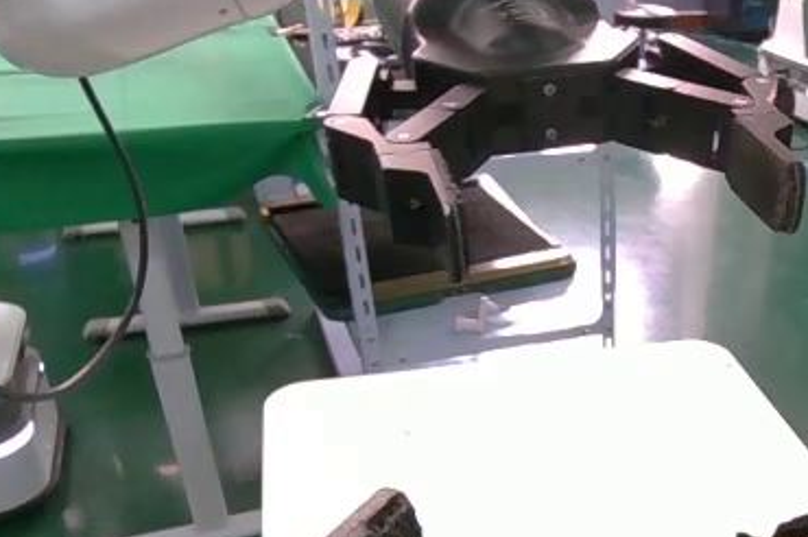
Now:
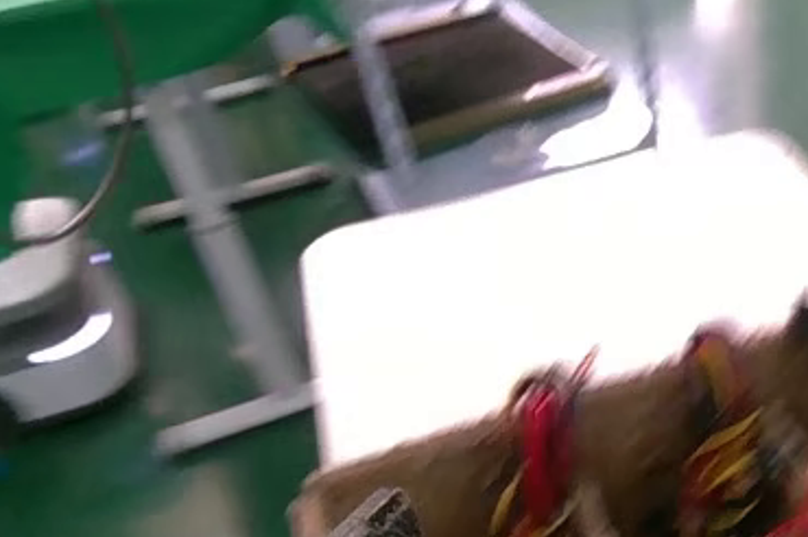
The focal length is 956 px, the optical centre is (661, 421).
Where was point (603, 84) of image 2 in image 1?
[564, 264]
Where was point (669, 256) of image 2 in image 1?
[618, 445]
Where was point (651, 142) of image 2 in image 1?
[605, 328]
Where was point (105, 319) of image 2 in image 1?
[35, 428]
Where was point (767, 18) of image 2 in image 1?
[724, 212]
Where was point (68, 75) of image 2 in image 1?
[56, 201]
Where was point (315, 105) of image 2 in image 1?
[285, 246]
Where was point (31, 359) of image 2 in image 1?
out of view
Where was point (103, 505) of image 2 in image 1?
out of view
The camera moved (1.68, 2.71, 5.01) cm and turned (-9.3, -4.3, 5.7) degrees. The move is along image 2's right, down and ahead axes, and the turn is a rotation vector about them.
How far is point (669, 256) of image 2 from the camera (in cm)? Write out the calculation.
Match in image 1: (618, 445)
Lens distortion: small
Without the rotation = (618, 445) rotated by (9.3, 4.3, -5.7) degrees = (685, 290)
Shift in y = 290 - 256 = 34 px
Pixels from centre = 290 - 421 = -131 px
Depth = (focal length * move down - pixels from centre * move ahead) / shift = (956 * 2.71 - (-131) * 5.01) / 34 = (2590.76 - (-656.31)) / 34 = 3247.07 / 34 = 95.5 cm
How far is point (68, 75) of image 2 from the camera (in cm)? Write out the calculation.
Match in image 1: (56, 201)
Lens distortion: small
Without the rotation = (56, 201) rotated by (9.3, 4.3, -5.7) degrees = (101, 103)
Shift in x = 101 - 68 = 33 px
Pixels from centre = 101 - 661 = -560 px
Depth = (focal length * move right - pixels from centre * move ahead) / shift = (956 * 1.68 - (-560) * 5.01) / 33 = (1606.08 - (-2805.6)) / 33 = 4411.68 / 33 = 133.7 cm
